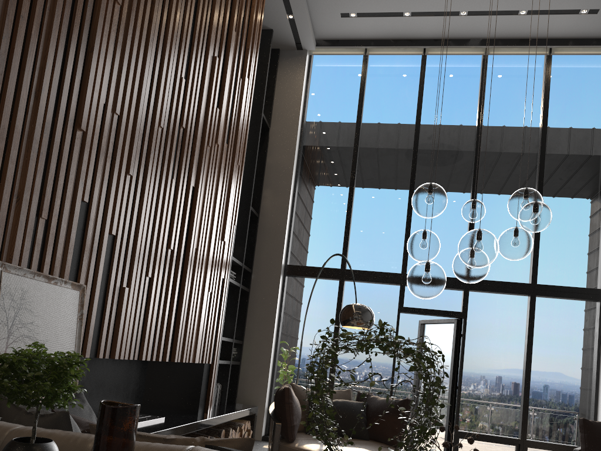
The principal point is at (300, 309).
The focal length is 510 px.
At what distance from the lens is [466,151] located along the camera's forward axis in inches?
289

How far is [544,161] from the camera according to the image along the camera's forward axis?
23.1 ft

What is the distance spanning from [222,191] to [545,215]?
11.2 feet

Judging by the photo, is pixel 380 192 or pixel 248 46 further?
pixel 380 192

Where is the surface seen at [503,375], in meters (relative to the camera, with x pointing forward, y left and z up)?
(6.89, -2.72, -0.89)

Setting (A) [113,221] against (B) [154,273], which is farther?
(B) [154,273]

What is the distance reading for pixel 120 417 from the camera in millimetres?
1388

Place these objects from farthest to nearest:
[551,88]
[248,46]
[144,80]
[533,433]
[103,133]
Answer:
[551,88] → [533,433] → [248,46] → [144,80] → [103,133]

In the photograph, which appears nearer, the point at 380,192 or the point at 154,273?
the point at 154,273

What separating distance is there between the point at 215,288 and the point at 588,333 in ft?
16.1

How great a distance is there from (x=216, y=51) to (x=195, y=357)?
297cm

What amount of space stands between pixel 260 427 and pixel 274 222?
291 centimetres

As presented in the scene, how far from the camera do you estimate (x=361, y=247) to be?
744 cm

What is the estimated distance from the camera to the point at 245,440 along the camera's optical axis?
1910 mm

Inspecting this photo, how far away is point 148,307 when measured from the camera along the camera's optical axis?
4.08m

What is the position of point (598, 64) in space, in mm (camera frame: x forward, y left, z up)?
(7161, -4152, 3412)

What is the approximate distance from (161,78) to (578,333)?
233 inches

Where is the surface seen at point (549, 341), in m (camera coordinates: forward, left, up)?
(6.84, -3.31, -0.43)

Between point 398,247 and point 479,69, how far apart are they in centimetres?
285

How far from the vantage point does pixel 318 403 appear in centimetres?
130

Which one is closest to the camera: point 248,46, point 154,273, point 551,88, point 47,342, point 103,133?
point 47,342

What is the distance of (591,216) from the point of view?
6.94 metres

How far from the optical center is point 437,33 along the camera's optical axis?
7.28 m
